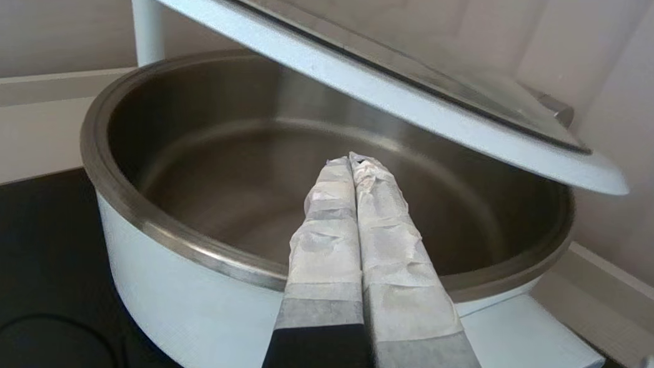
Query: What depth does the camera see the surface at (107,310) at?
Result: 258 millimetres
Query: Along the viewing direction, how far away is the surface at (172,204)?
Result: 338 millimetres
Query: Need to know the nearer one: the surface at (165,338) or the surface at (265,89).
Result: the surface at (165,338)
Query: Find the distance between the surface at (485,250) and the camera.
Result: 310 millimetres
Query: hey which is further back, the surface at (435,8) or the surface at (473,178)
Result: the surface at (435,8)
Query: Estimate the true distance between the surface at (165,338) and the surface at (473,178).
Result: 285 millimetres
